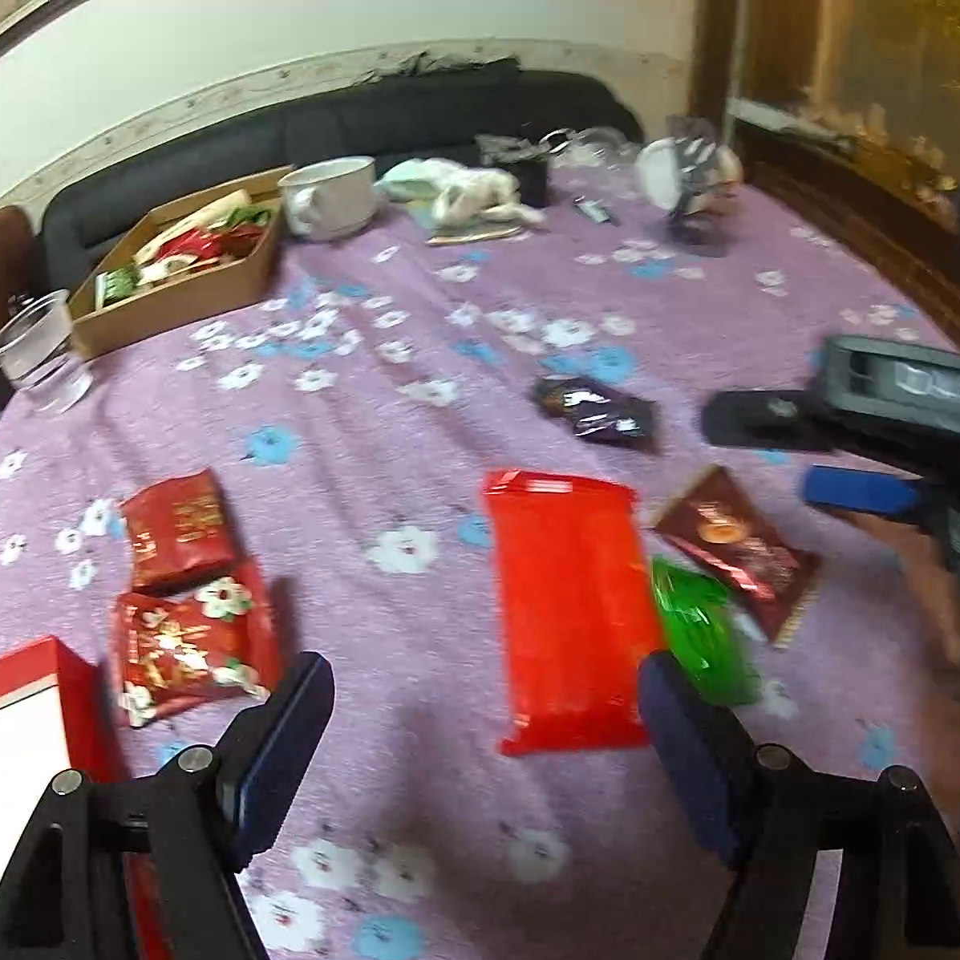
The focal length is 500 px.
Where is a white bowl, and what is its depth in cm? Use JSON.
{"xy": [333, 197], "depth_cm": 33.2}
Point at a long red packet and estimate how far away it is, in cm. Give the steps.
Location: (565, 610)
Endpoints: (499, 613), (653, 604)
Apparent size = sqrt((653 - 499)**2 + (613 - 604)**2) = 154 px
True size ~ 5.2 cm
Distance from the camera = focal length * true size / apparent size = 500 * 5.2 / 154 = 16.9 cm
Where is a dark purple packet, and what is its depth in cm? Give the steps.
Location: (597, 396)
Endpoints: (533, 388), (656, 436)
Apparent size = sqrt((656 - 533)**2 + (436 - 388)**2) = 132 px
True size ~ 6.0 cm
Distance from the camera = focal length * true size / apparent size = 500 * 6.0 / 132 = 22.7 cm
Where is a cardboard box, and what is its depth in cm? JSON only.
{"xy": [188, 265], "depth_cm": 34.8}
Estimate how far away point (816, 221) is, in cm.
80.1
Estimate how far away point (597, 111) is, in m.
1.054
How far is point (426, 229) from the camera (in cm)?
36.5
